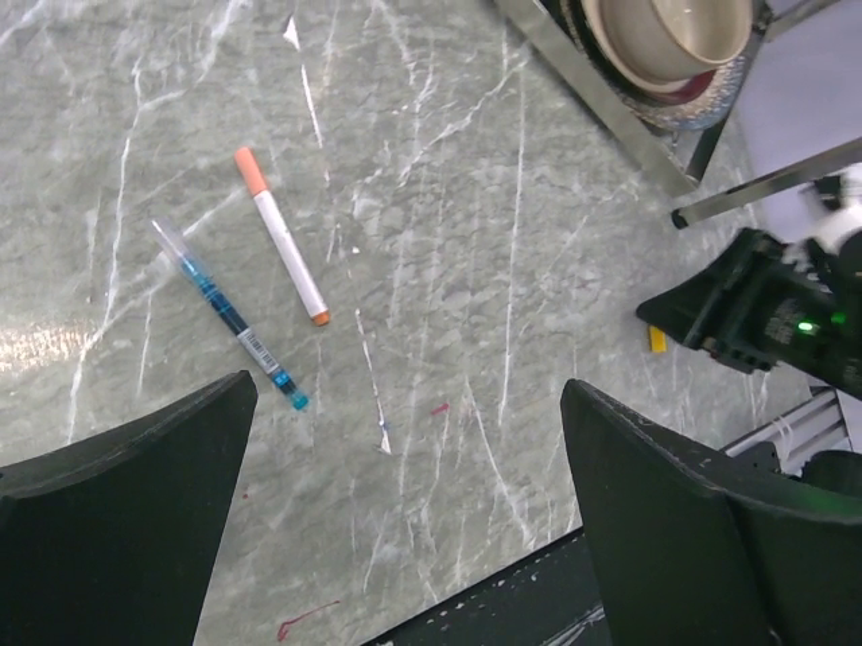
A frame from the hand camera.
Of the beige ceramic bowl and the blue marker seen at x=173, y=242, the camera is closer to the blue marker.
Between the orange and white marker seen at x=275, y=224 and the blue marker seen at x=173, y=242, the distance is 6.2 cm.
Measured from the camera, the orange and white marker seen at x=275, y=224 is 33.9 cm away.
